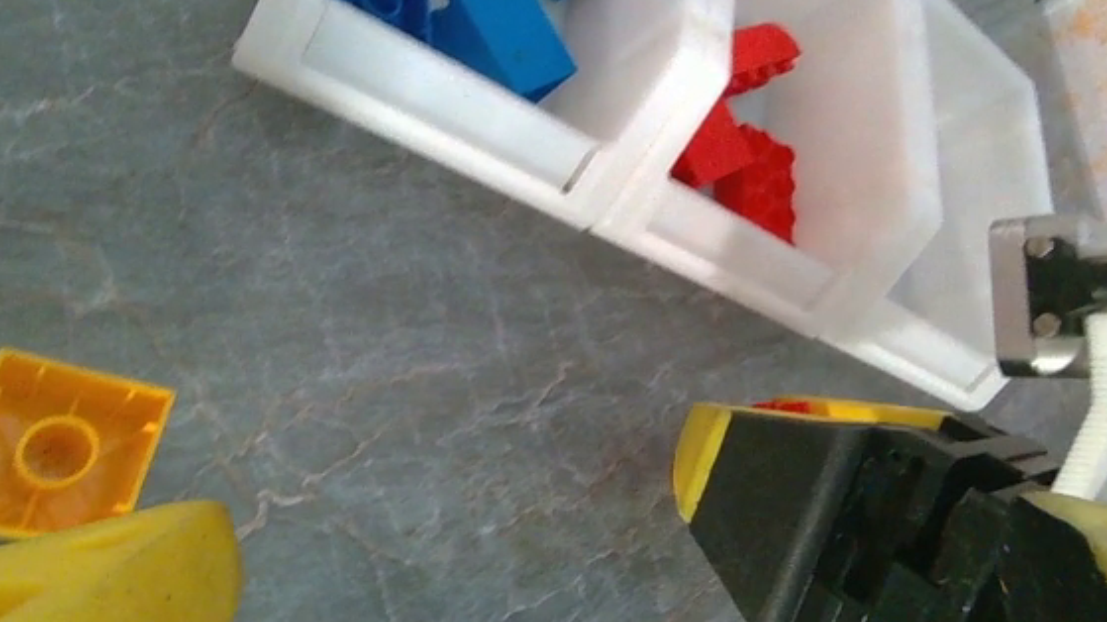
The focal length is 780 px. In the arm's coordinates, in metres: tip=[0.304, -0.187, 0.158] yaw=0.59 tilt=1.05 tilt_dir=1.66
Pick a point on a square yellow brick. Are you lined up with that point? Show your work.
Square yellow brick: at (70, 434)
Going straight down, the gripper lands at: (252, 564)
Offset right in the picture ≈ -0.049 m
Offset up in the picture ≈ 0.022 m
Picture right, in the arm's axes = (cos(yaw), sin(yaw)) = (cos(0.59), sin(0.59)) = (0.831, 0.556)
Picture up, in the arm's axes = (-sin(yaw), cos(yaw)) = (-0.556, 0.831)
Move = offset right · picture right + offset up · picture up = -0.049 · (0.831, 0.556) + 0.022 · (-0.556, 0.831) = (-0.053, -0.009) m
New position = tip + move = (0.304, -0.187) + (-0.053, -0.009) = (0.251, -0.196) m
Distance to move = √((-0.053)² + (-0.009)²) = 0.054 m
Lined up (within 0.02 m)? 0.054 ≥ 0.02, so no
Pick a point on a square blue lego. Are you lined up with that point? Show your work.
Square blue lego: at (492, 28)
Going straight down, the gripper lands at: (252, 564)
Offset right in the picture ≈ 0.037 m
Offset up in the picture ≈ 0.164 m
Picture right, in the arm's axes = (cos(yaw), sin(yaw)) = (cos(0.59), sin(0.59)) = (0.831, 0.556)
Picture up, in the arm's axes = (-sin(yaw), cos(yaw)) = (-0.556, 0.831)
Move = offset right · picture right + offset up · picture up = 0.037 · (0.831, 0.556) + 0.164 · (-0.556, 0.831) = (-0.060, 0.157) m
New position = tip + move = (0.304, -0.187) + (-0.060, 0.157) = (0.244, -0.030) m
Distance to move = √((-0.060)² + 0.157²) = 0.168 m
Lined up (within 0.02 m)? 0.168 ≥ 0.02, so no
